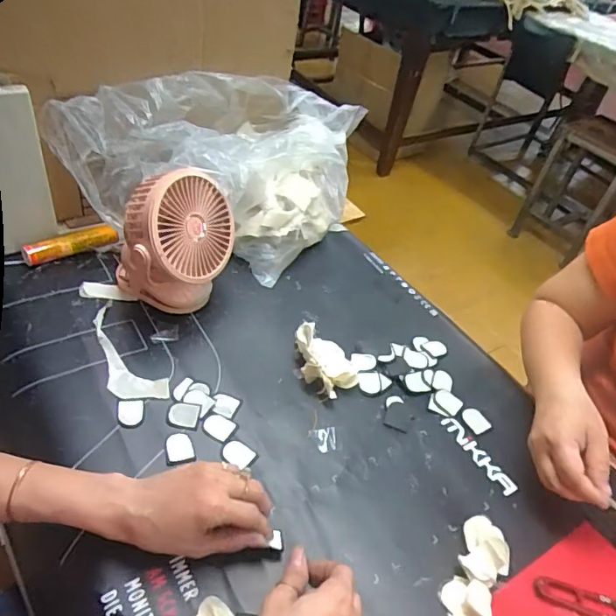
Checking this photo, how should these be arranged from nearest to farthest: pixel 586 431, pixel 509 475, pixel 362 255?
pixel 586 431, pixel 509 475, pixel 362 255

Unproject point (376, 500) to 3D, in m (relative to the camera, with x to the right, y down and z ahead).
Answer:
(0.067, 0.188, 0.512)

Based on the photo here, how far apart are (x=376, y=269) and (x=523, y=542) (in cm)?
39.4

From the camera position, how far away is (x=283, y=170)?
28.86 inches

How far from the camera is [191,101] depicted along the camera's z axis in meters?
0.68

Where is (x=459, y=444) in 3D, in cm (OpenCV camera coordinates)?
(16.6, 14.9, 57.0)

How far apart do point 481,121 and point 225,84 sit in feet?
6.53

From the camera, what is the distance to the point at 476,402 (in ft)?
1.97

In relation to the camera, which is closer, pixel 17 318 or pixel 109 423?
pixel 109 423

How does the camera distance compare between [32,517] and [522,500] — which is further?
[522,500]

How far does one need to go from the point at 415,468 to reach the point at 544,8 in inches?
79.39

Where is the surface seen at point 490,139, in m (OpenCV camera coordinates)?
(0.849, -0.784, 2.430)

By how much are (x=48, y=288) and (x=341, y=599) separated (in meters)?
0.49

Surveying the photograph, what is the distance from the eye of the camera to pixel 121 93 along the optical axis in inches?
24.98

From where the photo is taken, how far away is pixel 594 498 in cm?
47.7

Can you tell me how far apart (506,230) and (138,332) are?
71.41 inches

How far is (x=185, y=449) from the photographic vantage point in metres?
0.52

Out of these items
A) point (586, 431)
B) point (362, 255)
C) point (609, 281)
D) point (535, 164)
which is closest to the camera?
point (586, 431)

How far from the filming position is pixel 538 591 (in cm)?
46.2

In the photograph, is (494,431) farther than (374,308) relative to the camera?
No

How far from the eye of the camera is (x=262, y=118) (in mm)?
771

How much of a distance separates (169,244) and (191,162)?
0.11 meters

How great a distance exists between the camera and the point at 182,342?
612mm
